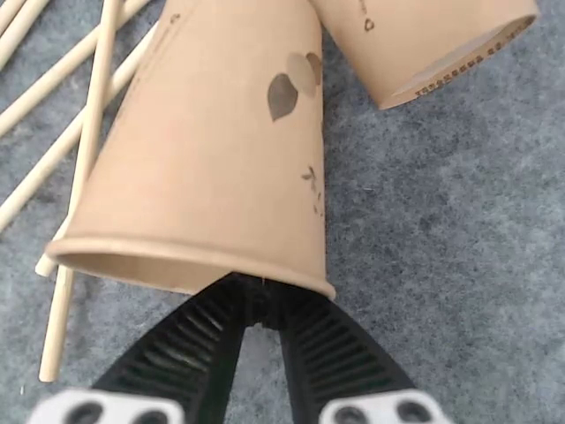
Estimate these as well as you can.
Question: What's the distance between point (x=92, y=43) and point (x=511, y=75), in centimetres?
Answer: about 16.9 cm

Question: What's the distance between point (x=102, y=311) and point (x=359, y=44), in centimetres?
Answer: about 12.9 cm

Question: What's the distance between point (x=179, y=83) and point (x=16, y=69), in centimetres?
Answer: about 11.1 cm

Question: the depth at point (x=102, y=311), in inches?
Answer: about 5.8 in

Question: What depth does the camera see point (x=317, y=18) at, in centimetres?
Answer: about 13.1 cm

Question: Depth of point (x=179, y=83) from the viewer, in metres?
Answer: about 0.097 m

